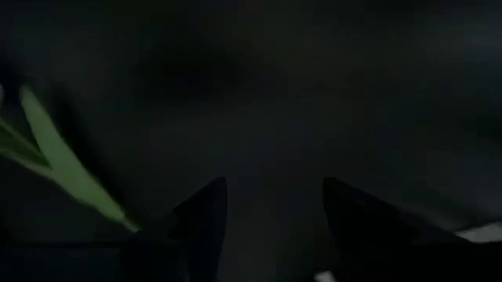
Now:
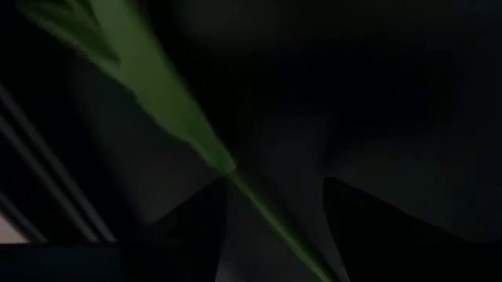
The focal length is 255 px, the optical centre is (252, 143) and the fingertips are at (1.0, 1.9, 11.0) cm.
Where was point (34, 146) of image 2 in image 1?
out of view
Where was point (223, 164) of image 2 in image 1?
[117, 215]
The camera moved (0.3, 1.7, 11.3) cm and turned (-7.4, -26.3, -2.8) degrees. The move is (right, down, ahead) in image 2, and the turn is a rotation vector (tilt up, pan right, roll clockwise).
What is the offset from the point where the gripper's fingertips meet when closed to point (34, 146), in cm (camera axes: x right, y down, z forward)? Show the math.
Match in image 1: out of view, so can't triangulate
Depth ≈ 12.8 cm
Right of the camera ≈ -11.1 cm
Down from the camera ≈ 0.2 cm
From the fingertips = (right, down, depth) - fingertips = (-11.1, 0.2, 12.8) - (1.0, 1.9, 11.0) = (-12.1, -1.7, 1.8) cm
Between the fingers? no
